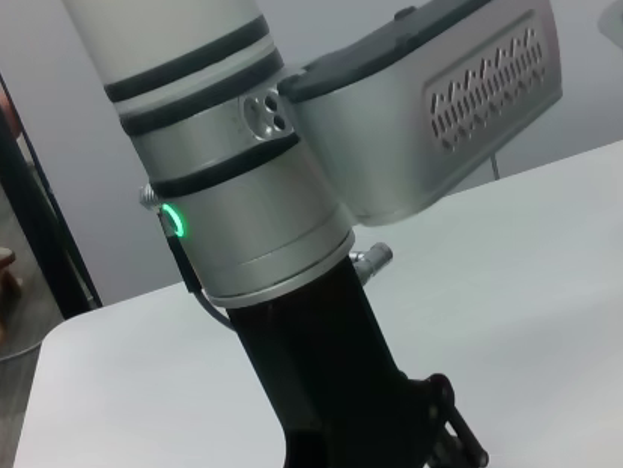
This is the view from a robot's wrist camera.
**am i right that the surface at (154,458) is further from camera than the surface at (398,175)**
Yes.

**Now find how far the surface at (382,428) is from the surface at (154,458).**
9.5 in.

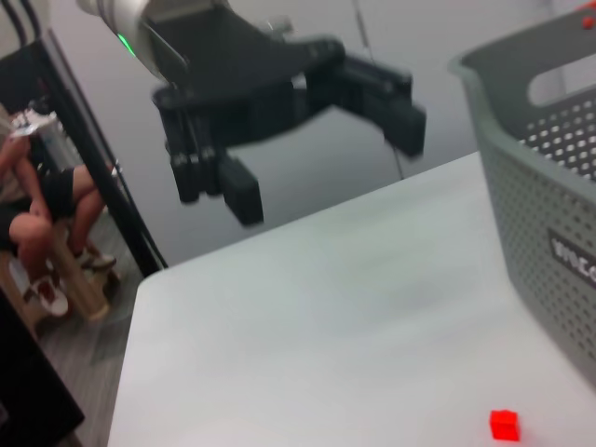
**am i right that the surface at (0,413) is further from camera than the surface at (139,238)**
No.

**Now find how far the surface at (0,413) is from the surface at (139,238).**
20.9 in.

